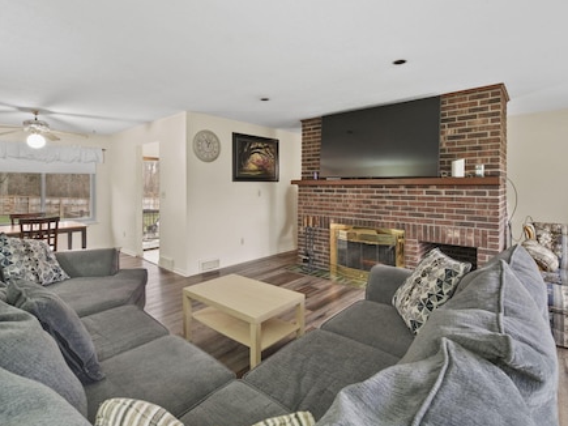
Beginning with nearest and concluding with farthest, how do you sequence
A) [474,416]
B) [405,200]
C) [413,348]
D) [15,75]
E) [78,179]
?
[474,416]
[413,348]
[15,75]
[405,200]
[78,179]

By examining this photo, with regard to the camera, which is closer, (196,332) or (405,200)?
(196,332)

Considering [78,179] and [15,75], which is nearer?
[15,75]

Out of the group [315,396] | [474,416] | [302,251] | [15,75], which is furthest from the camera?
[302,251]

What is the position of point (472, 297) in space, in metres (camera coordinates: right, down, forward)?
(0.68, 0.30, 1.10)

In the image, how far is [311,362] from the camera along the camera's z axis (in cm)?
142

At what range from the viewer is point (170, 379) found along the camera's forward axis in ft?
4.30

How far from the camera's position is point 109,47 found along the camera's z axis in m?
2.10

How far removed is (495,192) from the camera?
2.87 meters

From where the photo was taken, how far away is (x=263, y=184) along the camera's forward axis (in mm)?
5024

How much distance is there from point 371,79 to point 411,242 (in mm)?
1863

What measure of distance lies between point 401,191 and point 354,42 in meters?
1.94

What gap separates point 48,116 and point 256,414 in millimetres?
4770

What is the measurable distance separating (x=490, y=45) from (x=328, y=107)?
6.18 feet

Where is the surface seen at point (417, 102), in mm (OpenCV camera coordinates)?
(1469, -1226, 3203)

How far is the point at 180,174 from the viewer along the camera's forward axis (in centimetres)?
408

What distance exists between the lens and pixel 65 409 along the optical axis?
2.02 feet

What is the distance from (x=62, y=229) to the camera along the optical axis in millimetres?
3857

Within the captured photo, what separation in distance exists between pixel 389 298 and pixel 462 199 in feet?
5.47

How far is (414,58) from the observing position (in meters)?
2.20

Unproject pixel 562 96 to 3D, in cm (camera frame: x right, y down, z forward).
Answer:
(291, -123, 300)

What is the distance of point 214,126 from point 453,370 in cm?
416

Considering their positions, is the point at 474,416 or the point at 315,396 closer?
the point at 474,416
